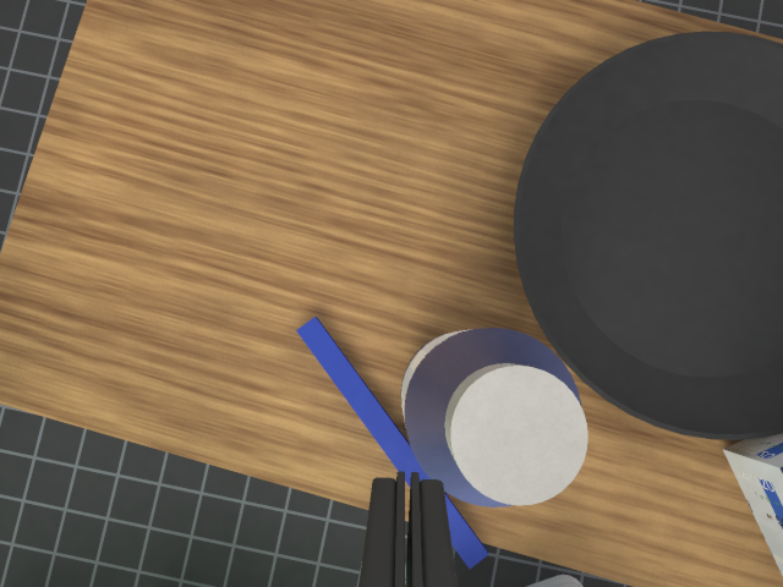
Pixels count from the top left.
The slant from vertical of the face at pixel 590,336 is 61 degrees.
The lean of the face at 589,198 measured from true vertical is 90 degrees.
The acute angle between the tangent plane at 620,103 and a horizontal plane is 29 degrees.
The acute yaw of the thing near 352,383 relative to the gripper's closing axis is 51 degrees.
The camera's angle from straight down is 5 degrees.
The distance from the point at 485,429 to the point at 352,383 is 99 mm.
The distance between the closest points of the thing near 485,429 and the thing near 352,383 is 4 mm.
